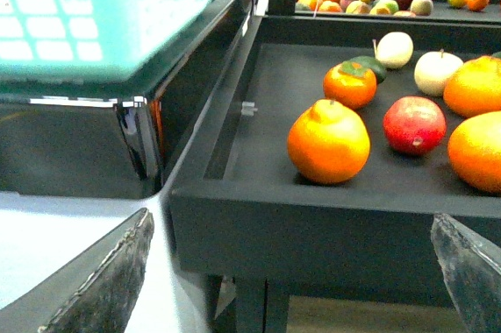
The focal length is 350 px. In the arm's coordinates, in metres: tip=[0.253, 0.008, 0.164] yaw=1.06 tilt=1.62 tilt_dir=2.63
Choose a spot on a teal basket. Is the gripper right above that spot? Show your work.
Teal basket: at (79, 9)
Going straight down, the gripper lands: below the image
Error right in the image ≈ -0.107 m
Error up in the image ≈ 0.119 m
Image right, in the arm's axes = (cos(yaw), sin(yaw)) = (cos(1.06), sin(1.06)) = (0.489, 0.872)
Image up, in the arm's axes = (-sin(yaw), cos(yaw)) = (-0.872, 0.489)
Move = error right · image right + error up · image up = -0.107 · (0.489, 0.872) + 0.119 · (-0.872, 0.489) = (-0.156, -0.035) m
Goal = tip + move = (0.253, 0.008) + (-0.156, -0.035) = (0.097, -0.027) m
Length of the move = √((-0.156)² + (-0.035)²) = 0.160 m
Lined up (within 0.02 m)? 0.160 ≥ 0.02, so no
